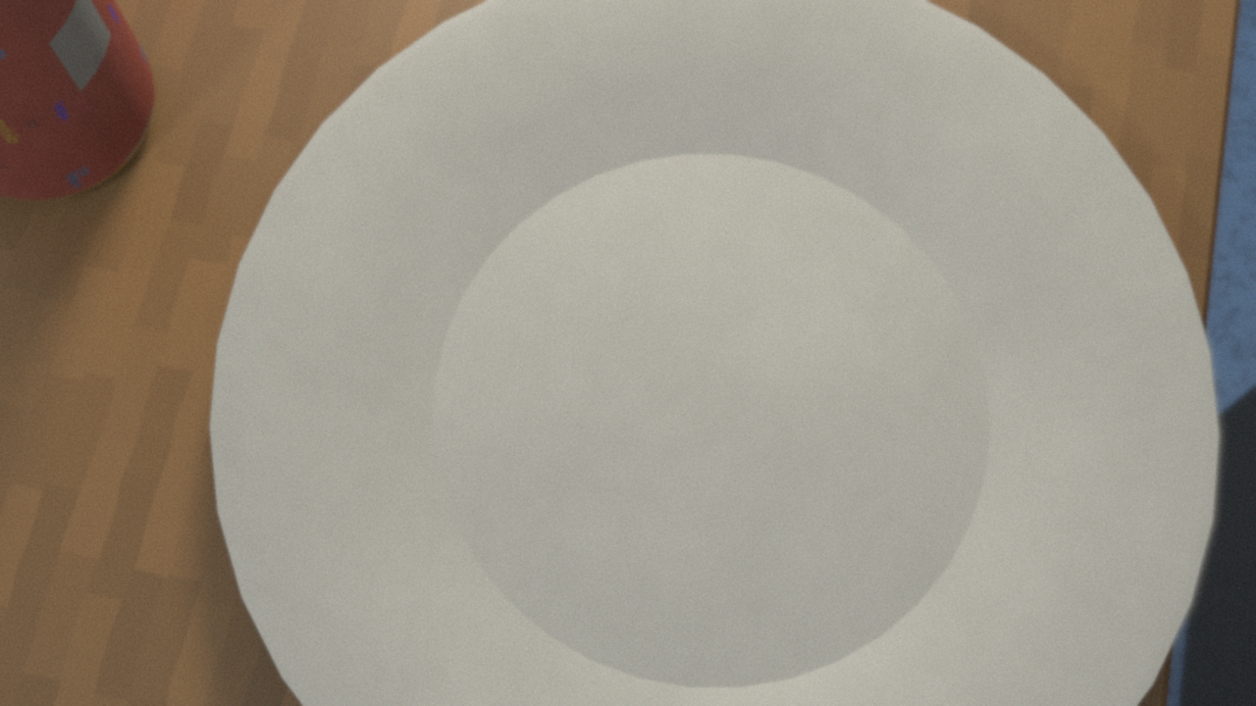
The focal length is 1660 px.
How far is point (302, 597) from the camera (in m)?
0.361
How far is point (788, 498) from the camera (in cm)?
38.1
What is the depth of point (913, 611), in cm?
37.3
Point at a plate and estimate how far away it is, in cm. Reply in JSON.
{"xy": [713, 374], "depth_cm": 39.0}
